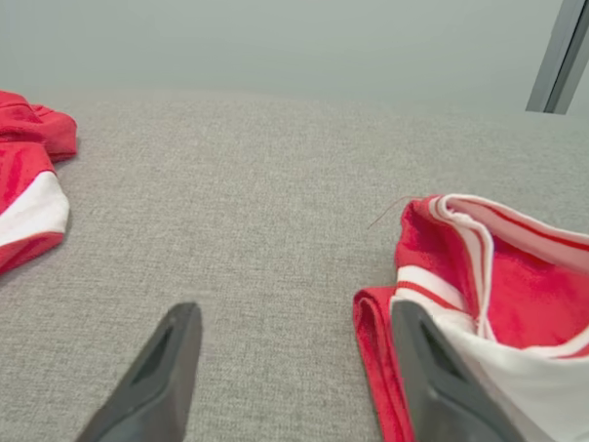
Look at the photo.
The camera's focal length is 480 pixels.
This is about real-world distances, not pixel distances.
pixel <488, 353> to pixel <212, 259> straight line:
13.7 centimetres
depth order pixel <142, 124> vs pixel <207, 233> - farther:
Pixel <142, 124>
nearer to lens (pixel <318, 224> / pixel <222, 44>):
Pixel <318, 224>
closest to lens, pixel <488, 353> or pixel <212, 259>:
Pixel <488, 353>
